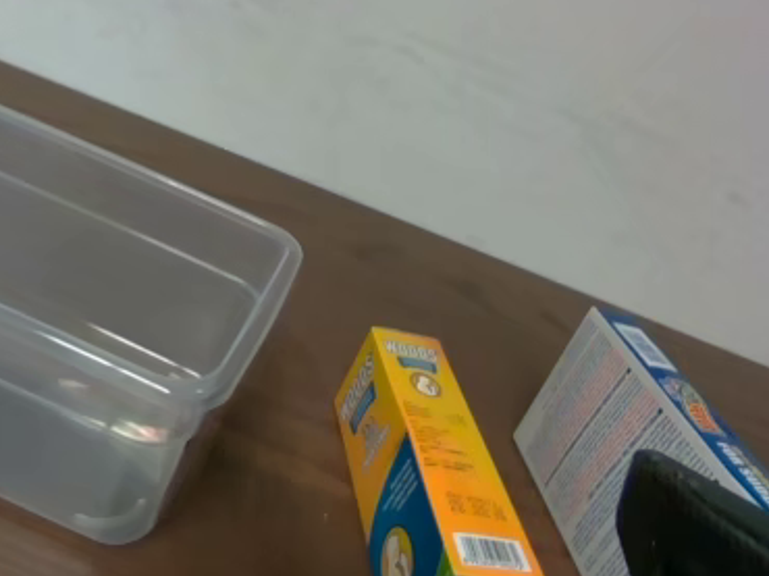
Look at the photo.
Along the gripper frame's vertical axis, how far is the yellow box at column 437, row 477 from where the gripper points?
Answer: Down: 12.3 cm
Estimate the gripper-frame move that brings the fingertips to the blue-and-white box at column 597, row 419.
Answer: Right: 15.5 cm, down: 14.2 cm and forward: 20.0 cm
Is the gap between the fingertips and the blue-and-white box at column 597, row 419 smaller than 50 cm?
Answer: Yep
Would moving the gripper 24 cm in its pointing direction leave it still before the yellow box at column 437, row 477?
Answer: Nope
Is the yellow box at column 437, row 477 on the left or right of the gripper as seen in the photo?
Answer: right
